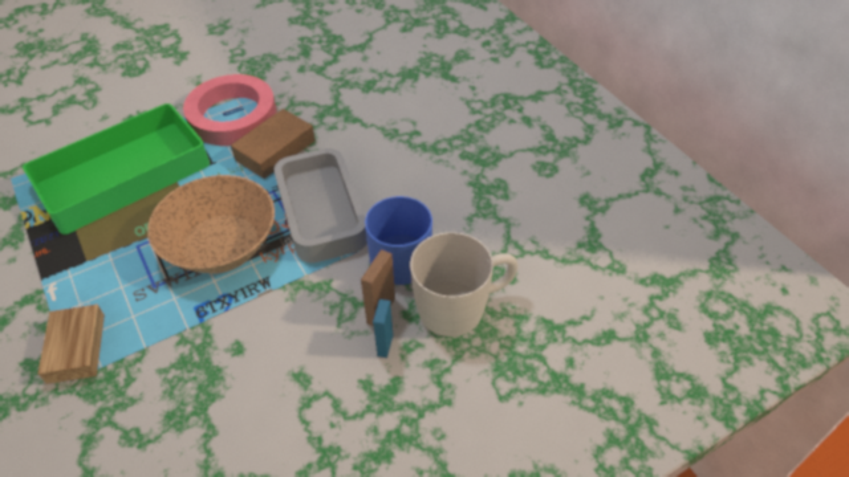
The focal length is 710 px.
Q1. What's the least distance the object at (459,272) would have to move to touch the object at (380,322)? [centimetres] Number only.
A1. 2.7

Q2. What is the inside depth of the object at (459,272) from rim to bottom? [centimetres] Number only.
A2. 7.0

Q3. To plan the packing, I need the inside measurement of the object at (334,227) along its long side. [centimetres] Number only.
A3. 12.3

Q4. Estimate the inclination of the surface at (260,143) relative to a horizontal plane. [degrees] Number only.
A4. 0

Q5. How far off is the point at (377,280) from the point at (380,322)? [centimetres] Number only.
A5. 4.3

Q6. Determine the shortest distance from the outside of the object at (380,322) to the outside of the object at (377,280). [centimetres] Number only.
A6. 1.0

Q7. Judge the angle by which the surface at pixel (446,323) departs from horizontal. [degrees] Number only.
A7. 84

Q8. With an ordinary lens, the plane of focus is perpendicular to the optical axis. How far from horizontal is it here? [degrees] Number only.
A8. 40

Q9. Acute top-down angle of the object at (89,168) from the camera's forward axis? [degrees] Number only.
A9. 54

